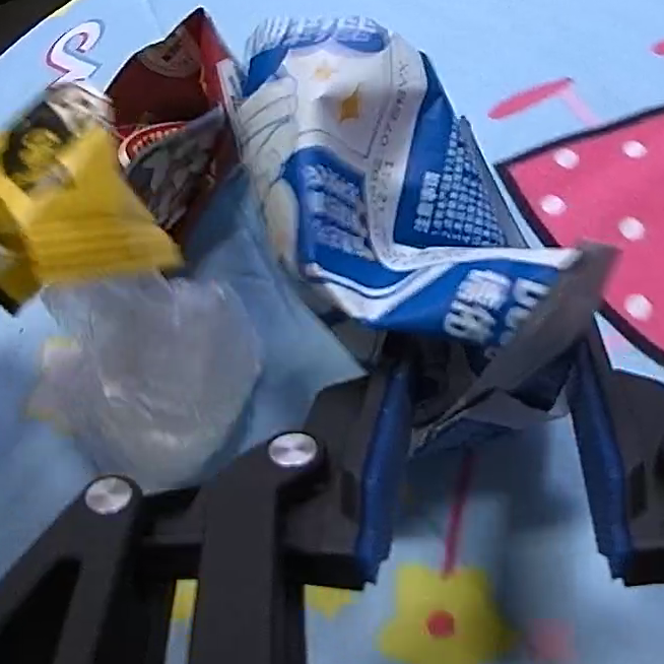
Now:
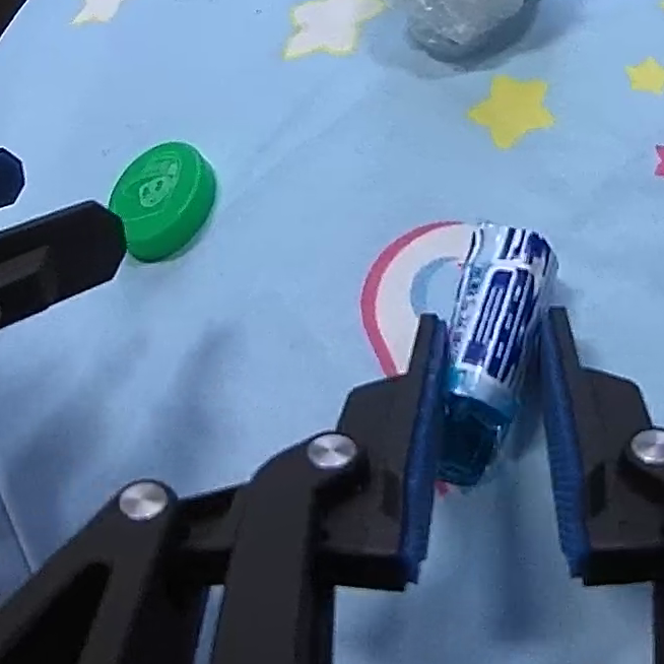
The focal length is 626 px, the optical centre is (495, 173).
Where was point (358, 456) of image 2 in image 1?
on the gripper
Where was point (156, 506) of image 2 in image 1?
on the gripper
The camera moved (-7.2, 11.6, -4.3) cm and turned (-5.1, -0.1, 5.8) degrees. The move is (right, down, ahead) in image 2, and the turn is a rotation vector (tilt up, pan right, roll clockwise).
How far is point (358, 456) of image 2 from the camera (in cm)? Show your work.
Same point in image 1: it moves with the camera, so can't triangulate
Depth ≈ 7.5 cm
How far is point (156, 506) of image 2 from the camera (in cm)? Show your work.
Same point in image 1: it moves with the camera, so can't triangulate
Depth ≈ 6.3 cm
